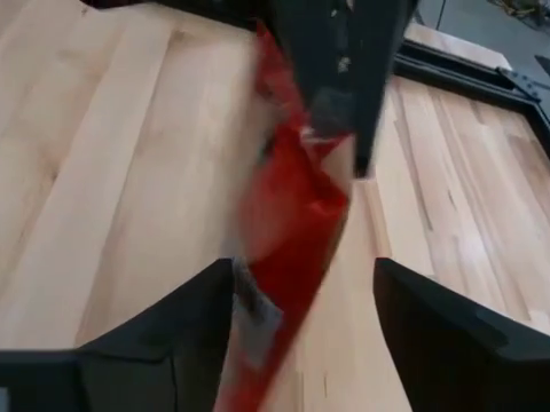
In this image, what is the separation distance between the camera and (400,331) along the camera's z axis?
0.089 metres

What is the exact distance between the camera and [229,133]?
0.351m

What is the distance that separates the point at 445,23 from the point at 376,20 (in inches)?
132.71

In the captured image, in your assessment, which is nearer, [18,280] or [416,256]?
[18,280]

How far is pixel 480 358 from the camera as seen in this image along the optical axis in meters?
0.061

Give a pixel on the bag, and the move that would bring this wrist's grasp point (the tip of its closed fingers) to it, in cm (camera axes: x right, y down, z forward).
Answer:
[292,218], offset (-0.7, -1.6, -2.9)

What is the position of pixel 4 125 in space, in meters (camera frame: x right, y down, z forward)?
(-0.206, -0.061, 0.280)

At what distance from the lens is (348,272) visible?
303 mm

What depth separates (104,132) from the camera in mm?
306

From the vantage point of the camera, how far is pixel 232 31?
45.1 centimetres

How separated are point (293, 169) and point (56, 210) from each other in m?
0.234

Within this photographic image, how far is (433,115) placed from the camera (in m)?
0.486

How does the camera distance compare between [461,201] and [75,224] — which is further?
[461,201]

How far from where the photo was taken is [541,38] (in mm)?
3345

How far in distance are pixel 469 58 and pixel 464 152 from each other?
0.802ft

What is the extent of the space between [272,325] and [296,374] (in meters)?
0.174

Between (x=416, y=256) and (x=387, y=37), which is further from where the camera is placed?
(x=416, y=256)

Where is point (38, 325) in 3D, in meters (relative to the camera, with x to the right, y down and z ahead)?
(-0.137, 0.069, 0.213)
